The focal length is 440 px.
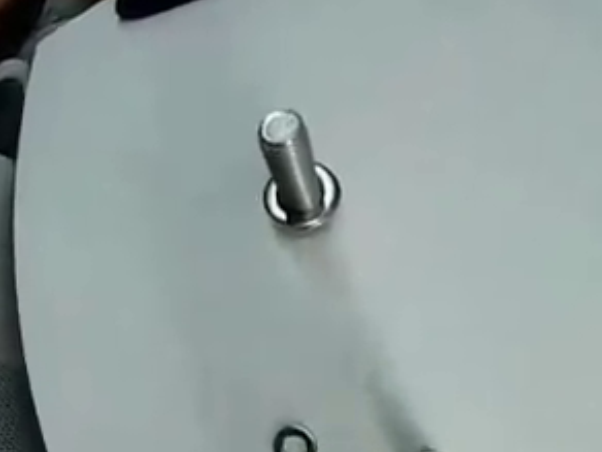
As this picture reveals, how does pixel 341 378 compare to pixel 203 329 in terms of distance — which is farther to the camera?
pixel 203 329

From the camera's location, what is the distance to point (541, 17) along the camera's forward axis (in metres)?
0.267

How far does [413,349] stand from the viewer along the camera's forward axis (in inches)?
7.06

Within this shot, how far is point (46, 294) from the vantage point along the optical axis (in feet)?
0.772

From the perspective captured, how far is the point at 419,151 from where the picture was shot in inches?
8.85

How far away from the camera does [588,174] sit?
0.660 ft

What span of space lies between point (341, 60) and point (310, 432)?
0.218 metres

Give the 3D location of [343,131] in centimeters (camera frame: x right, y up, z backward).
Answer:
(2.2, 5.3, -24.0)

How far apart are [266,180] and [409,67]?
0.375 ft

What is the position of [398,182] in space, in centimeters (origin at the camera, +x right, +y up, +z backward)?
(4.9, 2.3, -21.8)

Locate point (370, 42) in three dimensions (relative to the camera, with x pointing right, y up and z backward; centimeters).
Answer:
(4.0, 12.4, -27.2)

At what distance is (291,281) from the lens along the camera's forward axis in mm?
205

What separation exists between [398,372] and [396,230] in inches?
2.70

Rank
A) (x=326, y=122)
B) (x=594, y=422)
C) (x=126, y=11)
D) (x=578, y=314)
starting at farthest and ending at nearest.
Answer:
(x=126, y=11)
(x=326, y=122)
(x=578, y=314)
(x=594, y=422)

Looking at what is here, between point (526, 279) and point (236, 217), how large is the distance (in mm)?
149

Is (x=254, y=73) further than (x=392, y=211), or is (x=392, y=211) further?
(x=254, y=73)

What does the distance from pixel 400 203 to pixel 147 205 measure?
0.144 m

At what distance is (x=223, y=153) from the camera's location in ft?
0.817

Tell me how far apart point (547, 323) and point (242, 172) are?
17.6 cm

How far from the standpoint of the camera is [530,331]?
17.2cm

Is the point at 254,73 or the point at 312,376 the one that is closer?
the point at 312,376

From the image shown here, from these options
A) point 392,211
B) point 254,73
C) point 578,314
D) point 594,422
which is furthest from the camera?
point 254,73

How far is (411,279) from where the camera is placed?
0.194 meters
